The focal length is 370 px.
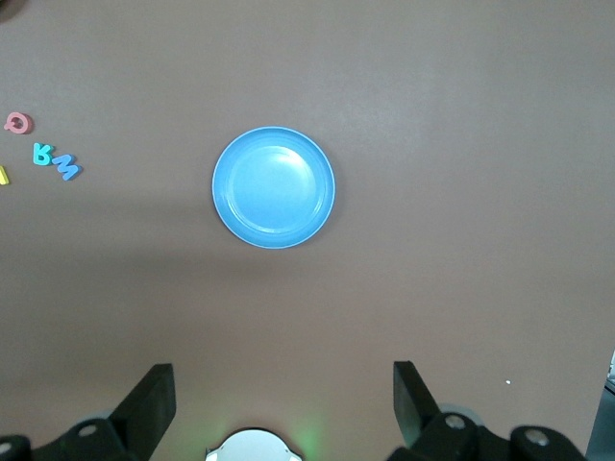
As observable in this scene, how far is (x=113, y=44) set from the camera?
0.57 meters

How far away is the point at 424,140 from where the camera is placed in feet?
2.01

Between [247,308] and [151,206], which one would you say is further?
[247,308]

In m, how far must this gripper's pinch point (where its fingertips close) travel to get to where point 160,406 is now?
0.05

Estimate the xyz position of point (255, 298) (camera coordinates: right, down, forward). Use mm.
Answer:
(-97, 118, 661)

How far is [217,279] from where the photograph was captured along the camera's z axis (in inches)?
25.70

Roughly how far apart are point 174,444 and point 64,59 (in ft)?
2.33

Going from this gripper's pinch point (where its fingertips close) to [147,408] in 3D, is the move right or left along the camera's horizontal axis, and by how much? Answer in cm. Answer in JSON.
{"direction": "left", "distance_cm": 4.3}

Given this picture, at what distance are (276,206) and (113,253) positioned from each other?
29.4 cm

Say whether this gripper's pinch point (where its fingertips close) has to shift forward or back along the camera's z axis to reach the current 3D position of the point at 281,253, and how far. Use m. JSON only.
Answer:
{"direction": "forward", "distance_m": 0.482}

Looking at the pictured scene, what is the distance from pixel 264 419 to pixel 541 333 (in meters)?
0.55

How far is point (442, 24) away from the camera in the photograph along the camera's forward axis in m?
0.58

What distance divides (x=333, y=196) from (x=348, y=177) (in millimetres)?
46

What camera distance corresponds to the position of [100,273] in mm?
645

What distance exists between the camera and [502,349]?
695 mm

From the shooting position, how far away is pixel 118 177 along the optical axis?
2.009 ft

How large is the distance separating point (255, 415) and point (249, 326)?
0.19m

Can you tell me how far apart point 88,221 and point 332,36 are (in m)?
0.50

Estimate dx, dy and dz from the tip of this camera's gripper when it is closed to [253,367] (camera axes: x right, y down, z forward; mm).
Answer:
(-94, 192, 525)

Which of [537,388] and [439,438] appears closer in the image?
[439,438]

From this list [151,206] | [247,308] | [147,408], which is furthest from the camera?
[247,308]

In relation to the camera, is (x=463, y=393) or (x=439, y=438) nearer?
(x=439, y=438)

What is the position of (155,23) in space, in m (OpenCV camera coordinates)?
(-0.238, -0.321, 0.566)

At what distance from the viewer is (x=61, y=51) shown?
22.47 inches

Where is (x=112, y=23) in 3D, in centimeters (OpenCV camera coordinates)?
(-30.2, -32.0, 56.5)

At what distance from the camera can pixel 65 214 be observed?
2.044 ft

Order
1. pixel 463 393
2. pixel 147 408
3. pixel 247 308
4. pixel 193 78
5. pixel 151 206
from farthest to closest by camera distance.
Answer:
1. pixel 463 393
2. pixel 247 308
3. pixel 151 206
4. pixel 193 78
5. pixel 147 408
